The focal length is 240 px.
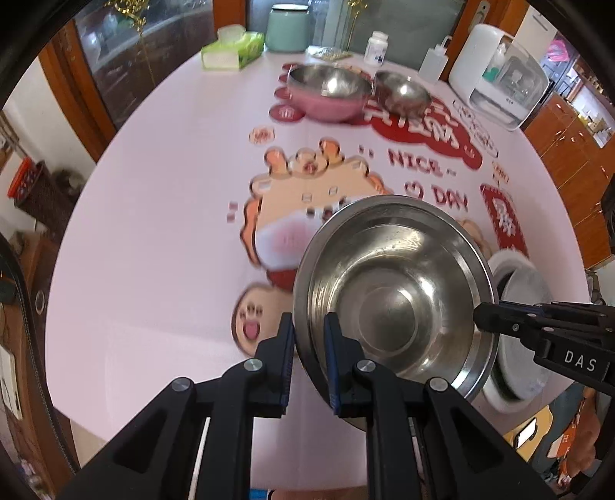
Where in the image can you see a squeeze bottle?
(432, 62)

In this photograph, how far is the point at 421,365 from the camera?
0.154 m

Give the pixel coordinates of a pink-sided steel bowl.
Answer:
(327, 90)

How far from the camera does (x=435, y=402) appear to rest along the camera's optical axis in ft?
0.195

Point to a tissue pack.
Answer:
(234, 48)

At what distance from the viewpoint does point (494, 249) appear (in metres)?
0.264

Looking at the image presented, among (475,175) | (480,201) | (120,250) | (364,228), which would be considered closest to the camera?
(364,228)

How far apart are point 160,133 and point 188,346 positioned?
1.030 ft

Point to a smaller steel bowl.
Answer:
[402,92]

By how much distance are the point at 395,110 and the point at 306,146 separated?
192mm

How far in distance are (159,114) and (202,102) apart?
0.083 m

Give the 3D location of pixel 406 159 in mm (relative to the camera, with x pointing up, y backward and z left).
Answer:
(147, -300, -147)

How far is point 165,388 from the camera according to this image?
0.202ft

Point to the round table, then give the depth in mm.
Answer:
(161, 230), 222 mm

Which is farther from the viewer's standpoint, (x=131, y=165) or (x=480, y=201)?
(x=480, y=201)

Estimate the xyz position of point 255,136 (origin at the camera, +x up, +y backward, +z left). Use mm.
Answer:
(169, -284, 69)

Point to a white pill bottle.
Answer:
[376,48]

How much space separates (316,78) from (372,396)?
1.257 feet

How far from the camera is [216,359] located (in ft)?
0.603

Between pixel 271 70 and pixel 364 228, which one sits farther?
pixel 271 70

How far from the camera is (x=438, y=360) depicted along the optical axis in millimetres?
150

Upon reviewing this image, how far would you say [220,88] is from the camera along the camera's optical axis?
332mm

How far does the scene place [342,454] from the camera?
0.162 metres
